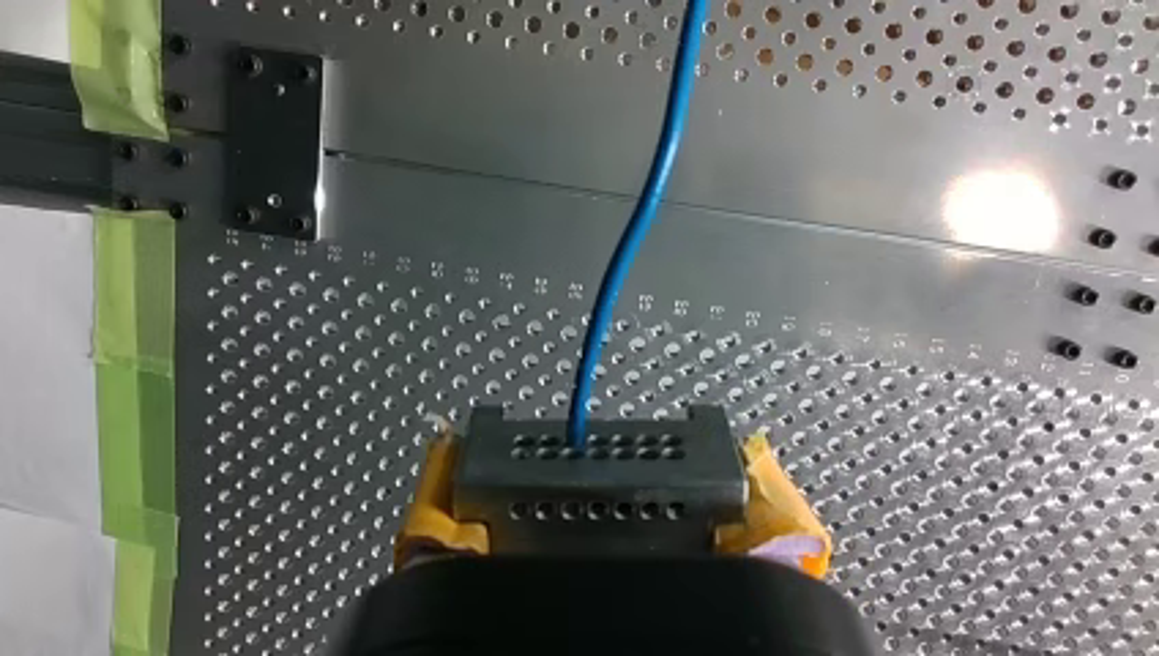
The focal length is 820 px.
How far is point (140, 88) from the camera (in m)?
0.454
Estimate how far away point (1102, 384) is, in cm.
44.7
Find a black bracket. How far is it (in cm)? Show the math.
Pixel: (274, 77)
Endpoints: (270, 232), (276, 52)
Size in the image = sqrt((276 - 270)**2 + (232 - 52)**2) = 180 px
True size ~ 9.7 cm
Distance = focal length * true size / size in the image = 820 * 9.7 / 180 = 44.2 cm
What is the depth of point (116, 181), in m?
0.472
